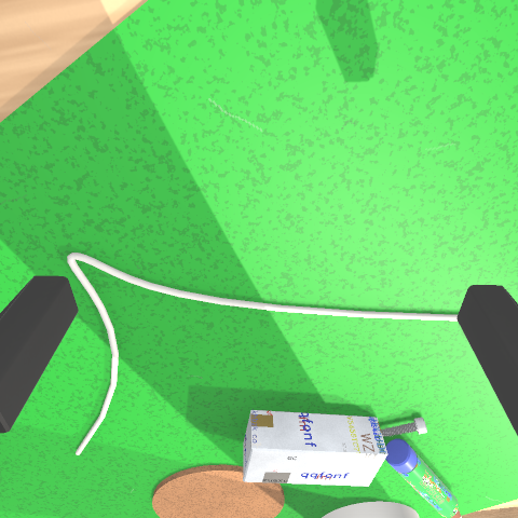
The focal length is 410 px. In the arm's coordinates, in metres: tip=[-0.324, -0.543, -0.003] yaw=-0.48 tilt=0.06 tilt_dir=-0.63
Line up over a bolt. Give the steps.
Bolt: at (406, 427)
Where the gripper would land: (259, 179)
Error right in the picture ≈ 0.091 m
Error up in the picture ≈ -0.166 m
Picture right, in the arm's axes = (cos(yaw), sin(yaw)) = (cos(-0.48), sin(-0.48)) = (0.887, -0.462)
Picture up, in the arm's axes = (-sin(yaw), cos(yaw)) = (0.462, 0.887)
Move = error right × picture right + error up × picture up = 0.091 × (0.887, -0.462) + (-0.166) × (0.462, 0.887) = (0.004, -0.189) m
Target = tip + move = (-0.324, -0.543) + (0.004, -0.189) = (-0.320, -0.732) m
Length of the move = √(0.004² + (-0.189)²) = 0.189 m
Lined up to begin with (within 0.02 m)? 0.189 ≥ 0.02, so no
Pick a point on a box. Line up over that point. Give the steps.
Box: at (312, 449)
Where the gripper would land: (259, 179)
Error right in the picture ≈ 0.029 m
Error up in the picture ≈ -0.154 m
Picture right, in the arm's axes = (cos(yaw), sin(yaw)) = (cos(-0.48), sin(-0.48)) = (0.887, -0.462)
Picture up, in the arm's axes = (-sin(yaw), cos(yaw)) = (0.462, 0.887)
Move = error right × picture right + error up × picture up = 0.029 × (0.887, -0.462) + (-0.154) × (0.462, 0.887) = (-0.045, -0.150) m
Target = tip + move = (-0.324, -0.543) + (-0.045, -0.150) = (-0.369, -0.693) m
Length of the move = √((-0.045)² + (-0.150)²) = 0.157 m
Lined up to begin with (within 0.02 m)? 0.157 ≥ 0.02, so no
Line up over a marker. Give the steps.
Marker: at (421, 478)
Where the gripper would land: (259, 179)
Error right in the picture ≈ 0.106 m
Error up in the picture ≈ -0.206 m
Picture right, in the arm's axes = (cos(yaw), sin(yaw)) = (cos(-0.48), sin(-0.48)) = (0.887, -0.462)
Picture up, in the arm's axes = (-sin(yaw), cos(yaw)) = (0.462, 0.887)
Move = error right × picture right + error up × picture up = 0.106 × (0.887, -0.462) + (-0.206) × (0.462, 0.887) = (-0.001, -0.232) m
Target = tip + move = (-0.324, -0.543) + (-0.001, -0.232) = (-0.325, -0.775) m
Length of the move = √((-0.001)² + (-0.232)²) = 0.232 m
Lined up to begin with (within 0.02 m)? 0.232 ≥ 0.02, so no
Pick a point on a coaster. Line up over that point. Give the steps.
Coaster: at (216, 494)
Where the gripper would land: (259, 179)
Error right in the picture ≈ -0.032 m
Error up in the picture ≈ -0.244 m
Picture right, in the arm's axes = (cos(yaw), sin(yaw)) = (cos(-0.48), sin(-0.48)) = (0.887, -0.462)
Picture up, in the arm's axes = (-sin(yaw), cos(yaw)) = (0.462, 0.887)
Move = error right × picture right + error up × picture up = -0.032 × (0.887, -0.462) + (-0.244) × (0.462, 0.887) = (-0.141, -0.202) m
Target = tip + move = (-0.324, -0.543) + (-0.141, -0.202) = (-0.465, -0.745) m
Length of the move = √((-0.141)² + (-0.202)²) = 0.246 m
Lined up to begin with (within 0.02 m)? 0.246 ≥ 0.02, so no
